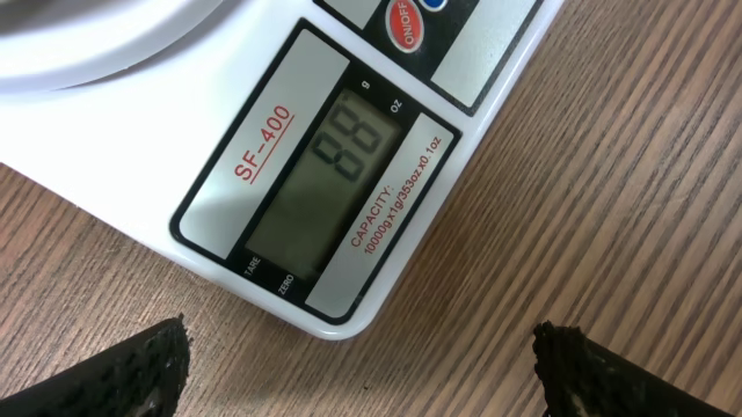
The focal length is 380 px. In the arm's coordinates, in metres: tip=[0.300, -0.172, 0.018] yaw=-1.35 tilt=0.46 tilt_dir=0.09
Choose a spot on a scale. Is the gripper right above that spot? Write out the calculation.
Scale: at (267, 151)
Going straight down, the gripper lands at: (366, 325)
Gap right in the image ≈ -0.028 m
Gap up in the image ≈ 0.049 m
Image right, in the arm's axes = (cos(yaw), sin(yaw)) = (cos(-1.35), sin(-1.35)) = (0.219, -0.976)
Image up, in the arm's axes = (-sin(yaw), cos(yaw)) = (0.976, 0.219)
Move = gap right * image right + gap up * image up = -0.028 * (0.219, -0.976) + 0.049 * (0.976, 0.219) = (0.042, 0.038) m
Goal = tip + move = (0.300, -0.172) + (0.042, 0.038) = (0.342, -0.134) m
Distance to move = sqrt(0.042^2 + 0.038^2) = 0.057 m
Lined up (within 0.02 m)? 0.057 >= 0.02, so no
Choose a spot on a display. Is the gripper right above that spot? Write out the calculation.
Display: at (343, 158)
Going straight down, the gripper lands at: (366, 325)
Gap right in the image ≈ -0.007 m
Gap up in the image ≈ 0.048 m
Image right, in the arm's axes = (cos(yaw), sin(yaw)) = (cos(-1.35), sin(-1.35)) = (0.219, -0.976)
Image up, in the arm's axes = (-sin(yaw), cos(yaw)) = (0.976, 0.219)
Move = gap right * image right + gap up * image up = -0.007 * (0.219, -0.976) + 0.048 * (0.976, 0.219) = (0.045, 0.017) m
Goal = tip + move = (0.300, -0.172) + (0.045, 0.017) = (0.345, -0.155) m
Distance to move = sqrt(0.045^2 + 0.017^2) = 0.048 m
Lined up (within 0.02 m)? 0.048 >= 0.02, so no
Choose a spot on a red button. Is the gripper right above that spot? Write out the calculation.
Red button: at (406, 28)
Going straight down, the gripper lands at: (366, 325)
Gap right in the image ≈ 0.010 m
Gap up in the image ≈ 0.085 m
Image right, in the arm's axes = (cos(yaw), sin(yaw)) = (cos(-1.35), sin(-1.35)) = (0.219, -0.976)
Image up, in the arm's axes = (-sin(yaw), cos(yaw)) = (0.976, 0.219)
Move = gap right * image right + gap up * image up = 0.010 * (0.219, -0.976) + 0.085 * (0.976, 0.219) = (0.085, 0.009) m
Goal = tip + move = (0.300, -0.172) + (0.085, 0.009) = (0.385, -0.163) m
Distance to move = sqrt(0.085^2 + 0.009^2) = 0.085 m
Lined up (within 0.02 m)? 0.085 >= 0.02, so no
